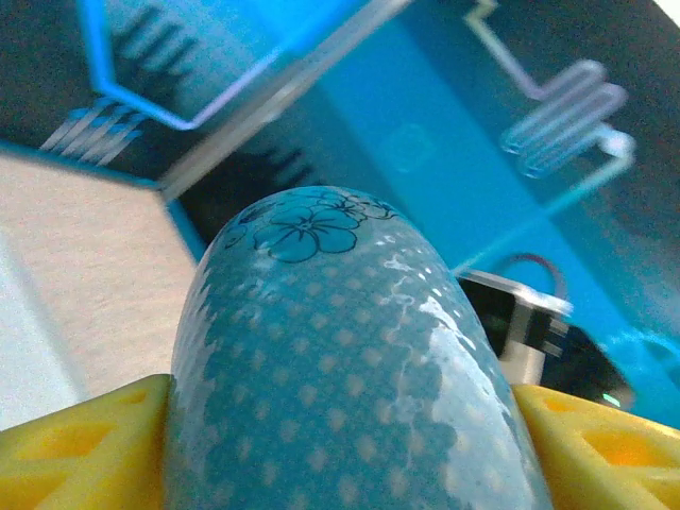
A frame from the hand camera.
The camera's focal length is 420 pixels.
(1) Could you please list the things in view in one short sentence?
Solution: There is a glossy teal object with a flower and dot pattern, a blue and dark patterned surface, a pale beige surface, and a blurry black and silver item.
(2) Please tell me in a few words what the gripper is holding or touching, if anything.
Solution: A glossy, rounded teal patterned object
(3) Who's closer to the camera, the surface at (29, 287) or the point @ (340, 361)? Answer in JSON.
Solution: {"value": "point @ (340, 361)"}
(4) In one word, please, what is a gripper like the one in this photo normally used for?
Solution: Grasping
